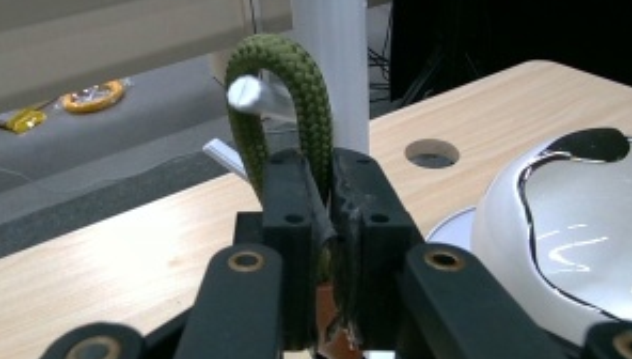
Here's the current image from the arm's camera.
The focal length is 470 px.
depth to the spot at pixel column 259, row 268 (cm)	7
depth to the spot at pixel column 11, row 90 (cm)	128
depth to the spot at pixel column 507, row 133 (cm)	47
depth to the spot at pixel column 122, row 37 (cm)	137
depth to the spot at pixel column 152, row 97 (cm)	205
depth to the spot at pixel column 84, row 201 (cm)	146
